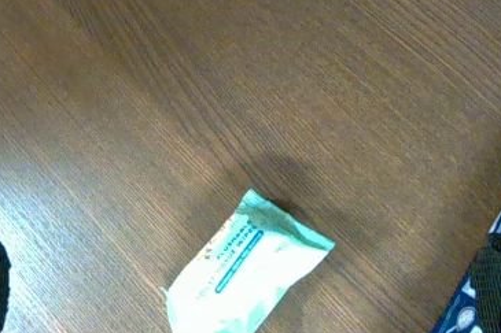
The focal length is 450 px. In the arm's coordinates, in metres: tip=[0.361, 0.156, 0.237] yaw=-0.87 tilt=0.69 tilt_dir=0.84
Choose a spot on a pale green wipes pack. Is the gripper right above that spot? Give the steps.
Pale green wipes pack: at (264, 251)
Going straight down, the gripper lands at: (290, 224)
Gap right in the picture ≈ -0.017 m
Gap up in the picture ≈ -0.017 m
Picture right, in the arm's axes = (cos(yaw), sin(yaw)) = (cos(-0.87), sin(-0.87)) = (0.645, -0.764)
Picture up, in the arm's axes = (-sin(yaw), cos(yaw)) = (0.764, 0.645)
Move = gap right × picture right + gap up × picture up = -0.017 × (0.645, -0.764) + (-0.017) × (0.764, 0.645) = (-0.024, 0.002) m
Target = tip + move = (0.361, 0.156) + (-0.024, 0.002) = (0.337, 0.158) m
Length of the move = √((-0.024)² + 0.002²) = 0.024 m
Lined up (within 0.02 m)? 0.024 ≥ 0.02, so no
